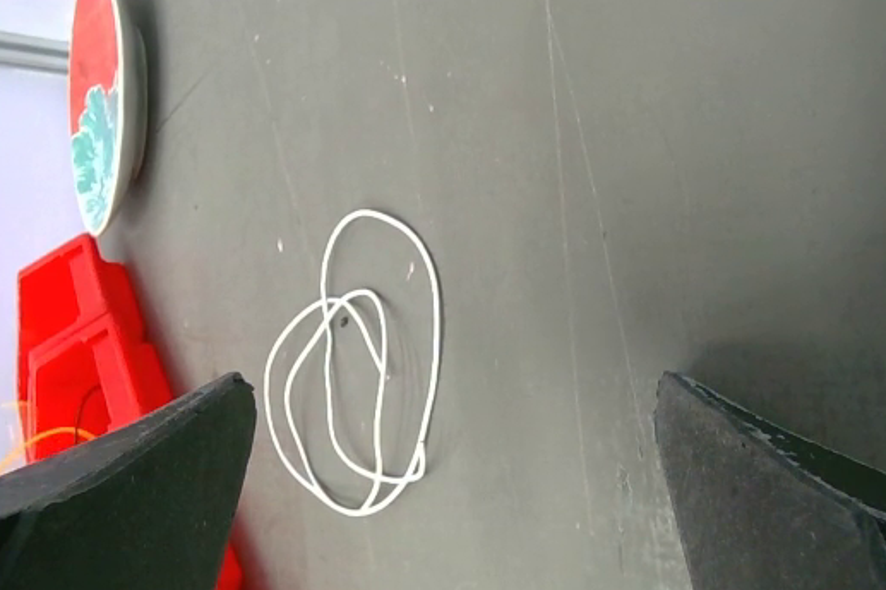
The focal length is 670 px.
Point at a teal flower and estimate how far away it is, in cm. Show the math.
Position in the image: (96, 139)
Endpoints: (89, 228), (97, 86)
Size in pixels = √((97 - 89)² + (228 - 86)²) = 142 px
Physical size ≈ 12.8 cm
Distance = focal length × physical size / size in pixels = 670 × 12.8 / 142 = 60.4 cm
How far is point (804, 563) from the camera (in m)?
0.085
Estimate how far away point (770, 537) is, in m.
0.095
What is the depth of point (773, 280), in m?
0.132
